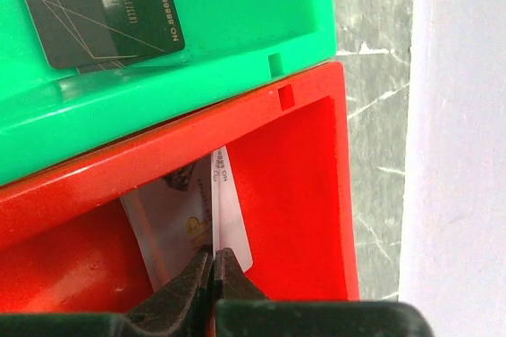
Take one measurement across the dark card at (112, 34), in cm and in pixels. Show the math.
Actual size ≈ 6.1 cm
Edges: (37, 34), (181, 34)
Size in the image = 181 − 37 = 144 px
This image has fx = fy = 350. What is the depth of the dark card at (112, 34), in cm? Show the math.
Distance from the camera = focal length × actual size ÷ size in the image = 350 × 6.1 ÷ 144 = 14.8 cm
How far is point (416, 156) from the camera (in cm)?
38.5
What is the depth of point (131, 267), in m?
0.168
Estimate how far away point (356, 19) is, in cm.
26.7
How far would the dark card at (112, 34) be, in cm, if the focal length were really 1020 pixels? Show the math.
Distance from the camera = focal length × actual size ÷ size in the image = 1020 × 6.1 ÷ 144 = 43.2 cm
